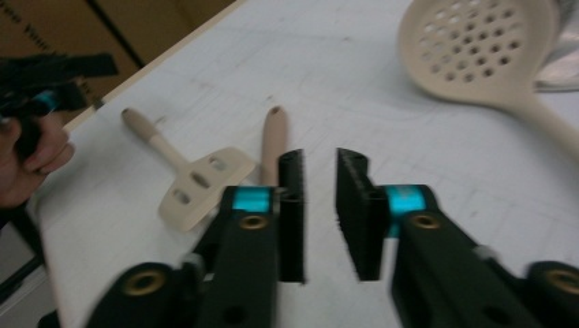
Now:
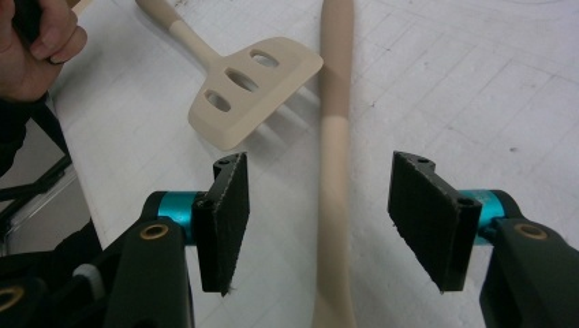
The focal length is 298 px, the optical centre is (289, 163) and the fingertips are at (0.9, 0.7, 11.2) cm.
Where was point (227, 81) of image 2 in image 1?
[190, 181]
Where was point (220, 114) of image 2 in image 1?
[182, 206]
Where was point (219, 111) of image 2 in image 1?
[181, 204]
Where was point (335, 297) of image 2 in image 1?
out of view
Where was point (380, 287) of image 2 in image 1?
out of view
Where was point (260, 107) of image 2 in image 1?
[210, 199]
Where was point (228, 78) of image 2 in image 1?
[191, 179]
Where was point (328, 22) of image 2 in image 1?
[268, 135]
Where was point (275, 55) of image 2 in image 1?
[226, 161]
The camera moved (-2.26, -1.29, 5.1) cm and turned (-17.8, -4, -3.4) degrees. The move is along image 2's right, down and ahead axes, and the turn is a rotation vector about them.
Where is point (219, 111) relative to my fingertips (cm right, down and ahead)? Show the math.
Same point in image 1: (181, 204)
Lens distortion: small
With the camera's turn undone = (181, 204) rotated by (17.8, 4, 3.4) degrees = (204, 105)
Shift in x = 204 - 219 = -15 px
Pixels from centre = 204 - 289 = -85 px
Depth = (focal length * move right - pixels from centre * move ahead) / shift = (298 * (-2.26) - (-85) * 5.1) / (-15) = (-673.48 - (-433.5)) / (-15) = -239.98 / (-15) = 16.0 cm
Right of the camera = (x - centre x) * depth / focal length = (219 - 289) * 16.0 / 298 = -3.8 cm
Down from the camera = (y - centre y) * depth / focal length = (111 - 163) * 16.0 / 298 = -2.8 cm
Offset = (right, down, depth) - fingertips = (-3.8, -2.8, 16.0) - (0.9, 0.7, 11.2) = (-4.7, -3.5, 4.8) cm
Between the fingers? no
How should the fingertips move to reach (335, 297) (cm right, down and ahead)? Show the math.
Same point in image 1: out of view, so can't triangulate
Estimated depth ≈ 12.6 cm
Right of the camera = (x - centre x) * depth / focal length = (335 - 289) * 12.6 / 298 = 1.9 cm
Down from the camera = (y - centre y) * depth / focal length = (297 - 163) * 12.6 / 298 = 5.7 cm
Offset = (right, down, depth) - fingertips = (1.9, 5.7, 12.6) - (0.9, 0.7, 11.2) = (1.0, 5.0, 1.4) cm
Between the fingers? no
